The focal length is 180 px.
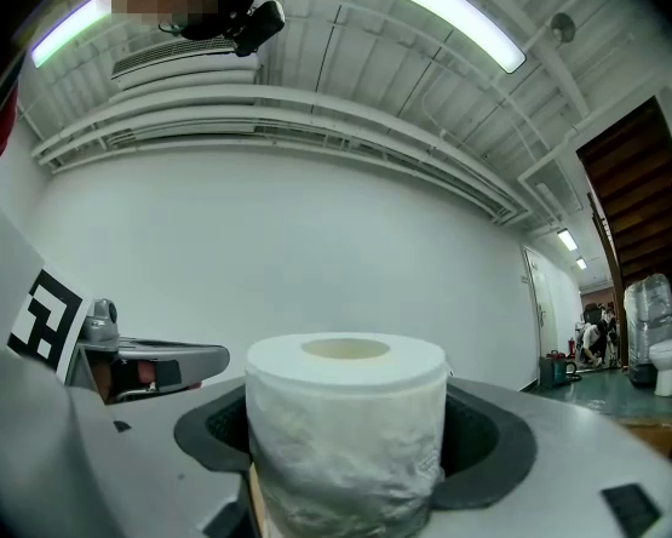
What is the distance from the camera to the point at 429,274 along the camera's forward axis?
1.39m

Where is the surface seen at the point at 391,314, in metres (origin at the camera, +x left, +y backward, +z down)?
(-0.383, -1.195, 0.310)

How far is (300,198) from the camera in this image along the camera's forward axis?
1326mm

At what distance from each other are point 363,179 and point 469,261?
4.247ft

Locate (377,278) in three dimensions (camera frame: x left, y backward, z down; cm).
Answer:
(-28.8, -125.7, 6.2)

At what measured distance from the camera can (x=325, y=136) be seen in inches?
59.82

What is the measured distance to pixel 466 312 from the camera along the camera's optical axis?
4.514 feet

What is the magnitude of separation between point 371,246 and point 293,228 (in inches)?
22.34

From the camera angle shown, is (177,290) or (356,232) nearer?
(177,290)

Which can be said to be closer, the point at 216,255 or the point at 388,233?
the point at 216,255

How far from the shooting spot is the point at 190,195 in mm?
1126

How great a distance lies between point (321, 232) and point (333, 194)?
37.0 centimetres

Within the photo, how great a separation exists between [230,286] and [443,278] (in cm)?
160.7

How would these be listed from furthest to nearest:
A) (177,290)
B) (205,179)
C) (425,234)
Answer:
(425,234)
(205,179)
(177,290)

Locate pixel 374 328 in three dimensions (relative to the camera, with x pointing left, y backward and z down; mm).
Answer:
(-251, -1128, 389)

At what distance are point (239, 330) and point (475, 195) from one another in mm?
2675

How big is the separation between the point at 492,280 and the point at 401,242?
123.0 cm

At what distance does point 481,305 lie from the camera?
145.0 cm

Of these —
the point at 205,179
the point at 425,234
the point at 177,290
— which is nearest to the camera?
the point at 177,290

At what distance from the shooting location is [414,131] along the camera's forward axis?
1172mm

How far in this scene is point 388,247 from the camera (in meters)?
1.37

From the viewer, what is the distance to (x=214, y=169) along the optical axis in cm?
124.2

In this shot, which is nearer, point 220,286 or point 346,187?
point 220,286
